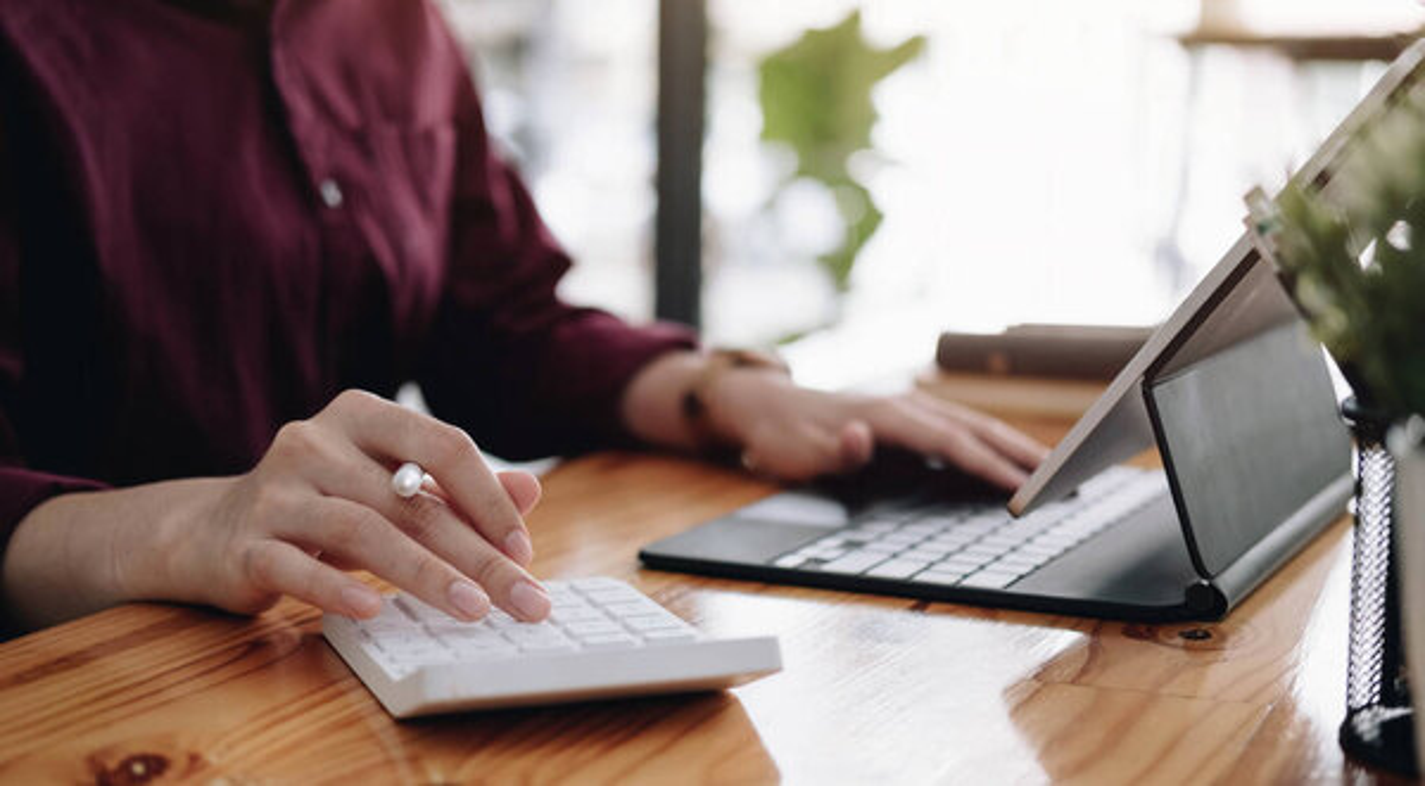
The estimated distance from the spot at x=502, y=592 to the dark laptop base at pixel x=1145, y=559 is 263 mm.
From where the picture was taken, the white calculator is about 776 mm away.
The estimated depth of the spot at x=502, y=592 from the camera is 824 mm.
The dark laptop base at pixel x=1145, y=559 is at a depth of 943 mm.
From the lens, the laptop keyboard is about 985 mm away.
